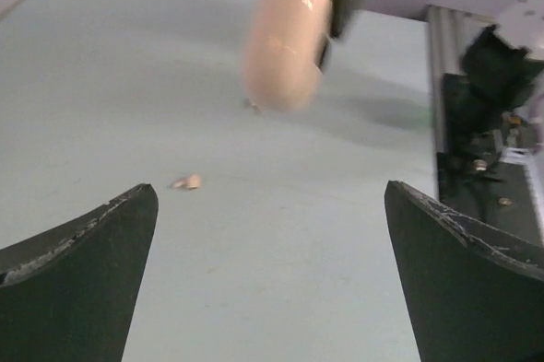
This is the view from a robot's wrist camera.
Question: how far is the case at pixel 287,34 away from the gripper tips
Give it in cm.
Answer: 5.8 cm

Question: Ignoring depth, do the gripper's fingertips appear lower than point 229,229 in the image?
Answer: no

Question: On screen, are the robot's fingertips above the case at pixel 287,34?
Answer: no

